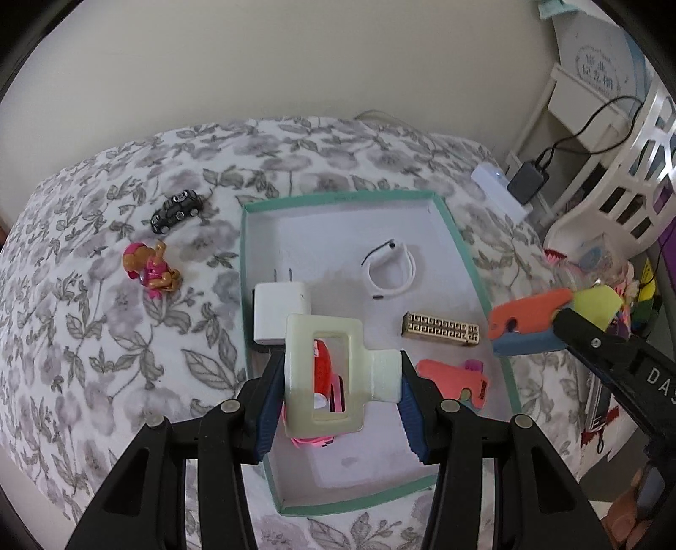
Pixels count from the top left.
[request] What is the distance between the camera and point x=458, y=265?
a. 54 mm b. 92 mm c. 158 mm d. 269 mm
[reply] d
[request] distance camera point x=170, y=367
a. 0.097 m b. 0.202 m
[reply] b
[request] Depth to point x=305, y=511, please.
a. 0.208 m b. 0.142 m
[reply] b
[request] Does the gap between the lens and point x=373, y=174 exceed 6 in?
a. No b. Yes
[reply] b
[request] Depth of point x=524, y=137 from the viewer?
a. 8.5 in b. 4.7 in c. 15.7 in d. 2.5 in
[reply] c
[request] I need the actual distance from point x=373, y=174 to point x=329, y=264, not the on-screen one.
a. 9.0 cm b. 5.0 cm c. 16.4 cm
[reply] c
